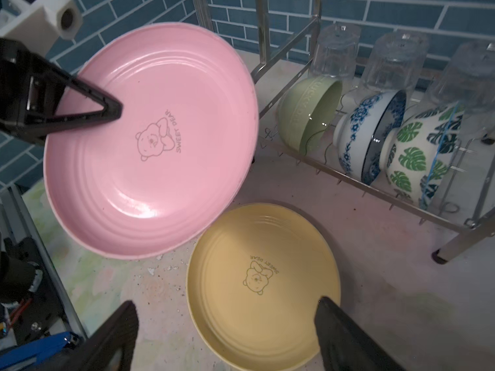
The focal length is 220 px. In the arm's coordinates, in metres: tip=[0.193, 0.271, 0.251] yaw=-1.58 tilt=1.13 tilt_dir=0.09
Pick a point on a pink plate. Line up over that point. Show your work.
Pink plate: at (144, 176)
Spot straight below the gripper: (262, 345)
Error right in the image ≈ -0.083 m
Error up in the image ≈ 0.116 m
Image right, in the arm's axes = (cos(yaw), sin(yaw)) = (cos(-1.58), sin(-1.58)) = (-0.009, -1.000)
Image up, in the arm's axes = (-sin(yaw), cos(yaw)) = (1.000, -0.009)
Move = error right × image right + error up × image up = -0.083 × (-0.009, -1.000) + 0.116 × (1.000, -0.009) = (0.117, 0.082) m
Goal = tip + move = (0.193, 0.271) + (0.117, 0.082) = (0.310, 0.353) m
Distance to move = √(0.117² + 0.082²) = 0.143 m
Lined up already (within 0.02 m)? 0.143 ≥ 0.02, so no
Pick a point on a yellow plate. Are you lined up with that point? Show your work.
Yellow plate: at (262, 270)
Spot straight below the gripper: (262, 345)
Error right in the image ≈ 0.009 m
Error up in the image ≈ 0.082 m
Image right, in the arm's axes = (cos(yaw), sin(yaw)) = (cos(-1.58), sin(-1.58)) = (-0.009, -1.000)
Image up, in the arm's axes = (-sin(yaw), cos(yaw)) = (1.000, -0.009)
Move = error right × image right + error up × image up = 0.009 × (-0.009, -1.000) + 0.082 × (1.000, -0.009) = (0.082, -0.010) m
Goal = tip + move = (0.193, 0.271) + (0.082, -0.010) = (0.275, 0.261) m
Distance to move = √(0.082² + (-0.010)²) = 0.083 m
Lined up (within 0.02 m)? 0.083 ≥ 0.02, so no
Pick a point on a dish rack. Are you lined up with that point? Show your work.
Dish rack: at (476, 224)
Spot straight below the gripper: (262, 345)
Error right in the image ≈ 0.236 m
Error up in the image ≈ 0.087 m
Image right, in the arm's axes = (cos(yaw), sin(yaw)) = (cos(-1.58), sin(-1.58)) = (-0.009, -1.000)
Image up, in the arm's axes = (-sin(yaw), cos(yaw)) = (1.000, -0.009)
Move = error right × image right + error up × image up = 0.236 × (-0.009, -1.000) + 0.087 × (1.000, -0.009) = (0.085, -0.237) m
Goal = tip + move = (0.193, 0.271) + (0.085, -0.237) = (0.278, 0.034) m
Distance to move = √(0.085² + (-0.237)²) = 0.252 m
Lined up (within 0.02 m)? 0.252 ≥ 0.02, so no
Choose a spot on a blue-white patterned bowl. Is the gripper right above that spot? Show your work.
Blue-white patterned bowl: at (362, 129)
Spot straight below the gripper: (262, 345)
Error right in the image ≈ 0.149 m
Error up in the image ≈ 0.186 m
Image right, in the arm's axes = (cos(yaw), sin(yaw)) = (cos(-1.58), sin(-1.58)) = (-0.009, -1.000)
Image up, in the arm's axes = (-sin(yaw), cos(yaw)) = (1.000, -0.009)
Move = error right × image right + error up × image up = 0.149 × (-0.009, -1.000) + 0.186 × (1.000, -0.009) = (0.185, -0.151) m
Goal = tip + move = (0.193, 0.271) + (0.185, -0.151) = (0.378, 0.120) m
Distance to move = √(0.185² + (-0.151)²) = 0.239 m
Lined up (within 0.02 m)? 0.239 ≥ 0.02, so no
